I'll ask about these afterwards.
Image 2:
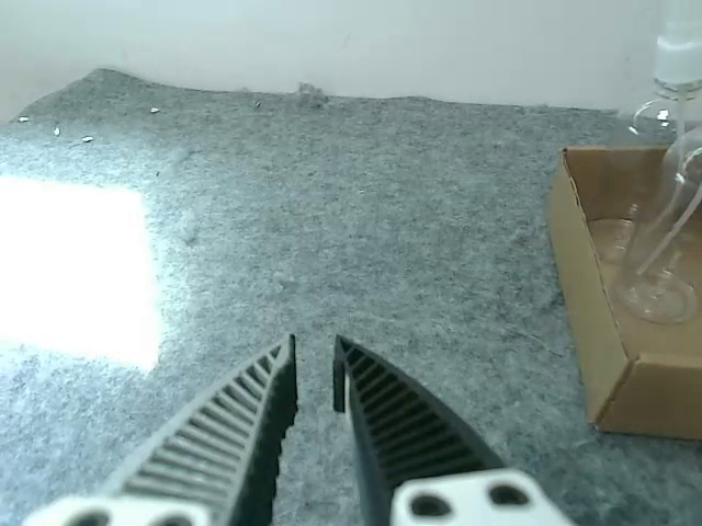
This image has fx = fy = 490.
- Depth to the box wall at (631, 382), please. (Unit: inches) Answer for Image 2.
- 7.5 in
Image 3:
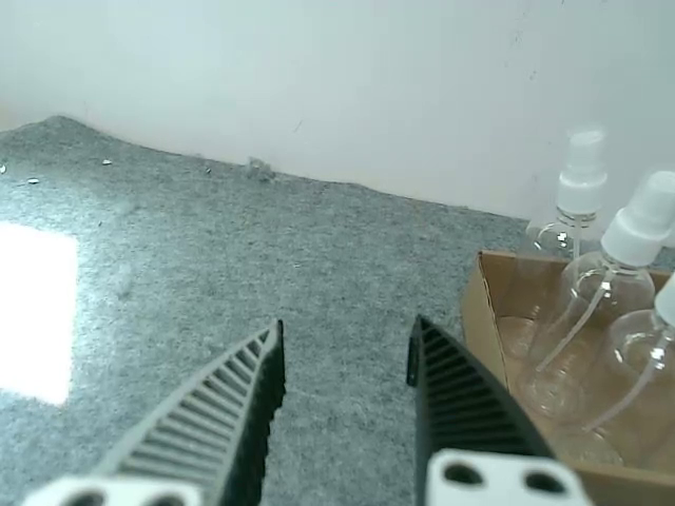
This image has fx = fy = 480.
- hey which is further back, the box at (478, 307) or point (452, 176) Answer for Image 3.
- point (452, 176)
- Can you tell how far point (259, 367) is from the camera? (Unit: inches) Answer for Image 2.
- 4.4 in
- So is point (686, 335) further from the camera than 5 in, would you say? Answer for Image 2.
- yes
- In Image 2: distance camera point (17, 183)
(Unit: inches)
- 16.3 in
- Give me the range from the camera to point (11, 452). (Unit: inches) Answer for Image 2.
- 9.3 in
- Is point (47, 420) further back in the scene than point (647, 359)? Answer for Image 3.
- yes
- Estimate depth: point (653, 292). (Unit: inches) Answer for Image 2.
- 10.7 in
